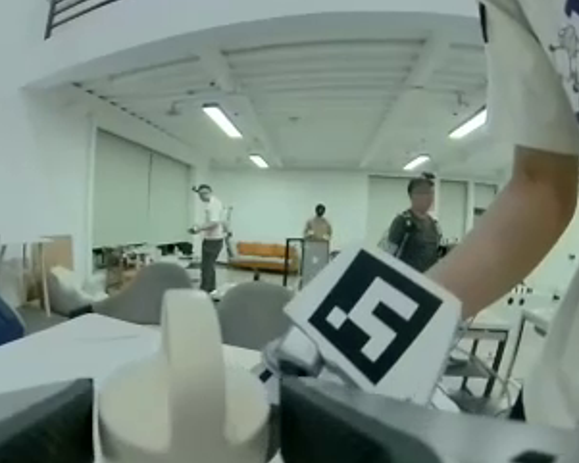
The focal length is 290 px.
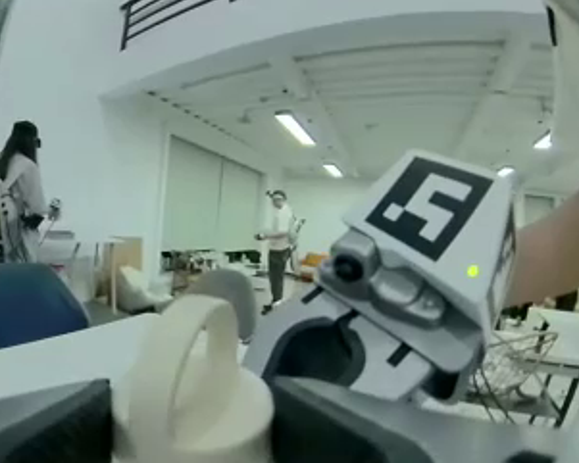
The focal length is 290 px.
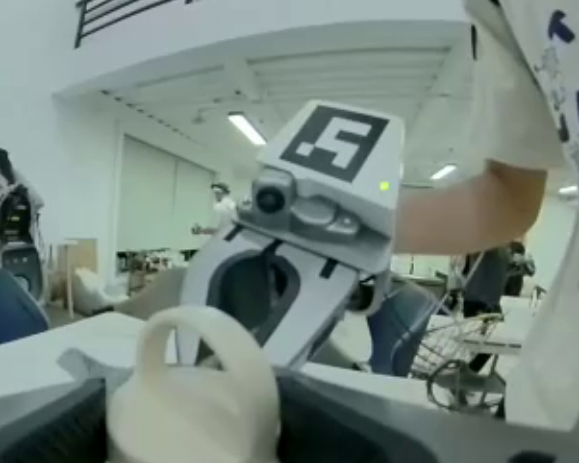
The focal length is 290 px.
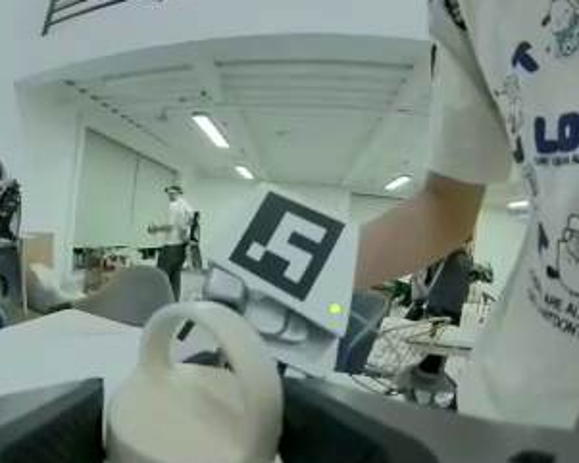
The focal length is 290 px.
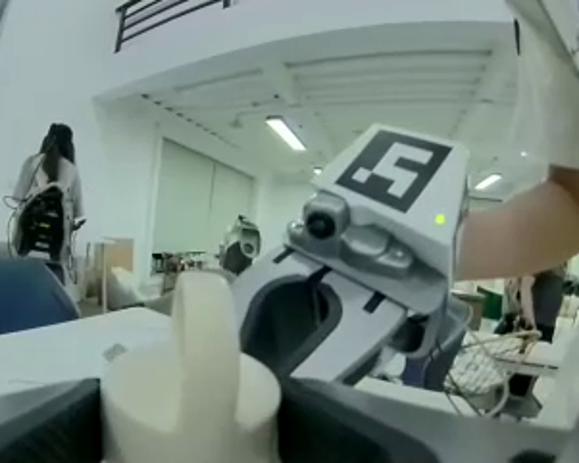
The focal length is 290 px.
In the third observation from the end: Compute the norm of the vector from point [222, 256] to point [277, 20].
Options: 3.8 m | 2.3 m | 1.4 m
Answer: 2.3 m
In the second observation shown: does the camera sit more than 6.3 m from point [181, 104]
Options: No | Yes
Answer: No
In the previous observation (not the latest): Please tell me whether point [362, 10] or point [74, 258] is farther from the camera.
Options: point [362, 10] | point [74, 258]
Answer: point [74, 258]
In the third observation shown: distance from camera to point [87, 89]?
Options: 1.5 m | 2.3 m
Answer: 2.3 m
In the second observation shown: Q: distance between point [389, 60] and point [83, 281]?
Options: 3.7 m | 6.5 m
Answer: 3.7 m
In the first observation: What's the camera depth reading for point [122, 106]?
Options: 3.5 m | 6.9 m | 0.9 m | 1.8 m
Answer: 3.5 m
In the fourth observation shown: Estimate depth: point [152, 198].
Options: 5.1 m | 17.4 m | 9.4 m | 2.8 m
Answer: 5.1 m
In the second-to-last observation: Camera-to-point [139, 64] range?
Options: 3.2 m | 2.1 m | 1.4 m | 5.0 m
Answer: 2.1 m
